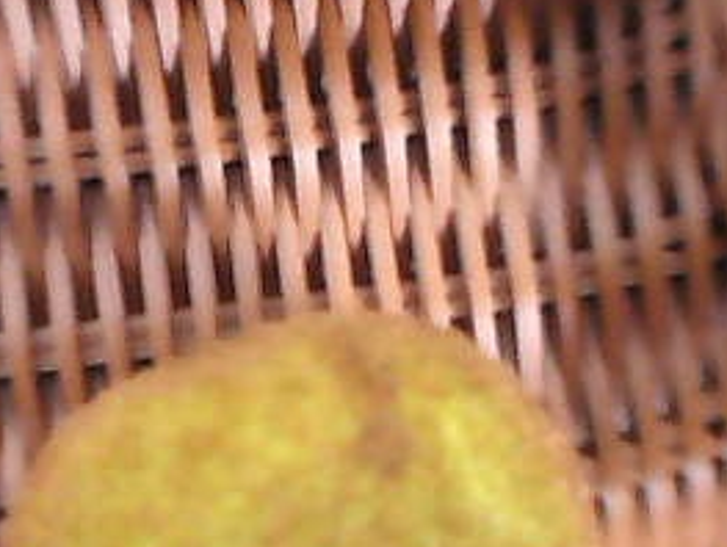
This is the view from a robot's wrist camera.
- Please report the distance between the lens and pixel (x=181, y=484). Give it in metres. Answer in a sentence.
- Relative to the camera, pixel (x=181, y=484) sits at a depth of 0.098 metres.
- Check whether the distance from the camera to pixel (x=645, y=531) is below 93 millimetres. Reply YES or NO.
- NO
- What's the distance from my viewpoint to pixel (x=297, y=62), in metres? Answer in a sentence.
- The camera sees pixel (x=297, y=62) at a depth of 0.147 metres.
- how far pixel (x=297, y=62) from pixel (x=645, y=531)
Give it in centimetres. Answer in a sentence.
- A string stretched from pixel (x=297, y=62) to pixel (x=645, y=531) would measure 7.0 centimetres.
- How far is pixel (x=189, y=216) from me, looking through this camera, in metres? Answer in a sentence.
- The distance between the lens and pixel (x=189, y=216) is 0.149 metres.
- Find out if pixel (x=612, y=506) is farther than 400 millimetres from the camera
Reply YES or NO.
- NO
